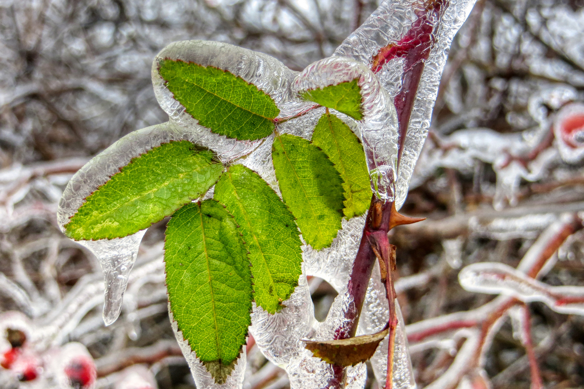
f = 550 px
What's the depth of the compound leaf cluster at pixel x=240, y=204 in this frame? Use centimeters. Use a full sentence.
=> The depth at the compound leaf cluster at pixel x=240, y=204 is 8 cm.
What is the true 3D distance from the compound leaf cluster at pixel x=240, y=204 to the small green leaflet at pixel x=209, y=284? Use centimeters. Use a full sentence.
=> The vector from the compound leaf cluster at pixel x=240, y=204 to the small green leaflet at pixel x=209, y=284 has a length of 1 cm.
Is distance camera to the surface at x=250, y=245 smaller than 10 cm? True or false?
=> True
